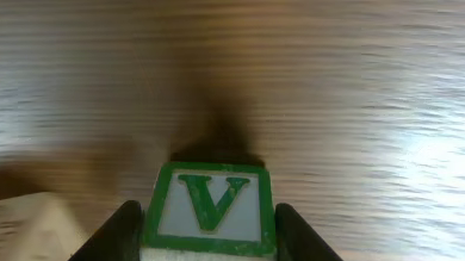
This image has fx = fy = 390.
Seen from the camera, does reaching the pale block at (206, 253) from its left put the hand between the red-and-white block at (22, 236) and the pale block at (206, 253)?

Yes.

Shove the pale block at (206, 253) away from the red-and-white block at (22, 236): does it go left or right in this picture?

Right.

